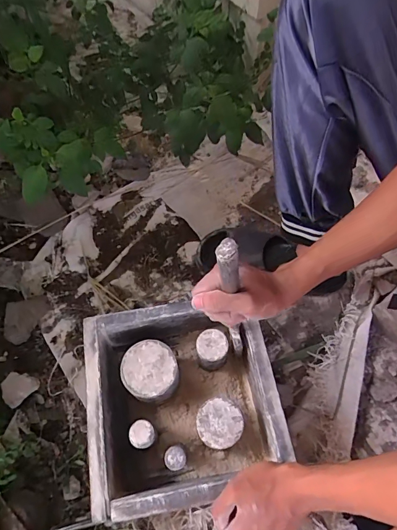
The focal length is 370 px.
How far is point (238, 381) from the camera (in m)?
0.461
